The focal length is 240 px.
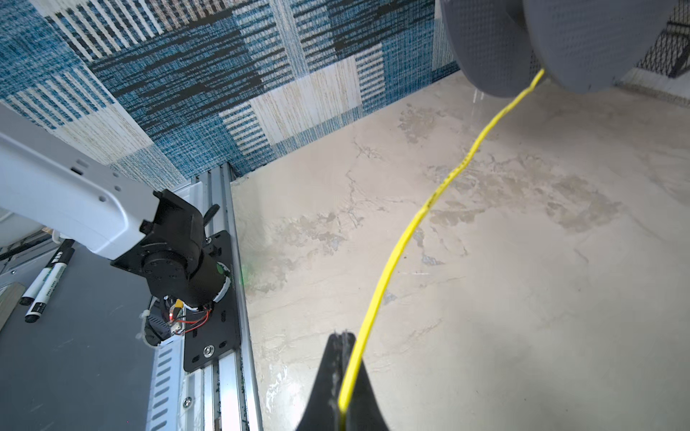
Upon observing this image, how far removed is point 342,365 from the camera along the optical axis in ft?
0.248

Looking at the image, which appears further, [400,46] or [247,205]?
[400,46]

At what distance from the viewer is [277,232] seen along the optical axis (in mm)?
409

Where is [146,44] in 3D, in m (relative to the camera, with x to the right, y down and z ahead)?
(-0.331, -0.269, 0.413)

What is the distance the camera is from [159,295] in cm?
28.3

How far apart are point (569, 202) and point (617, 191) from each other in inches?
2.24

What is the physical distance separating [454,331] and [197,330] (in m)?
0.320

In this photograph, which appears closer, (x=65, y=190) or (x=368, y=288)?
(x=65, y=190)

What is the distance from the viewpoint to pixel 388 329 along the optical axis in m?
0.276

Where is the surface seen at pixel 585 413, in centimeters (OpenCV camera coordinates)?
(20.2, 15.6, 20.1)

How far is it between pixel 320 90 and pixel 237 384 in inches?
21.36

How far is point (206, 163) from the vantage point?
1.875 ft

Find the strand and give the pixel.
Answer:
[409,231]

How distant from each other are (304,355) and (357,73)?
1.827ft

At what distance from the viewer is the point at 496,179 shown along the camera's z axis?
36.8 centimetres

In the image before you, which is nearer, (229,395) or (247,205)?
(229,395)

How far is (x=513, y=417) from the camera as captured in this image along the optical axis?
0.688 feet

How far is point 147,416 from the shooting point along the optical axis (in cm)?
27.9
